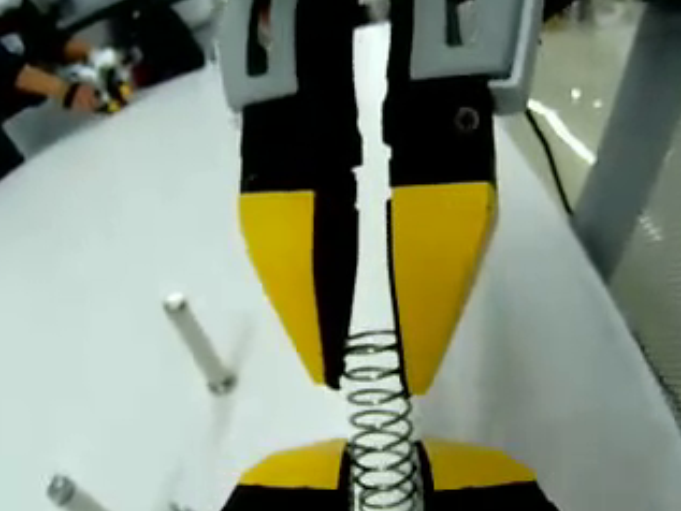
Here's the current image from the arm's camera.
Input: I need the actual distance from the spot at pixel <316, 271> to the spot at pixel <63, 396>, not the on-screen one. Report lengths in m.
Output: 0.241 metres.
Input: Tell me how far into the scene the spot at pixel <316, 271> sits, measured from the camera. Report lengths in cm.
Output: 9.9 centimetres.
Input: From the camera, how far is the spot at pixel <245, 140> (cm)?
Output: 10.5 centimetres.
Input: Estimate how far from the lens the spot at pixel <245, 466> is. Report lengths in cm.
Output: 18.3 centimetres.
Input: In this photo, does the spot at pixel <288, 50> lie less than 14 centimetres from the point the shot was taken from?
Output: Yes.
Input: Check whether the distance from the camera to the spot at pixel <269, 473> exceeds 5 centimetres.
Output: Yes.
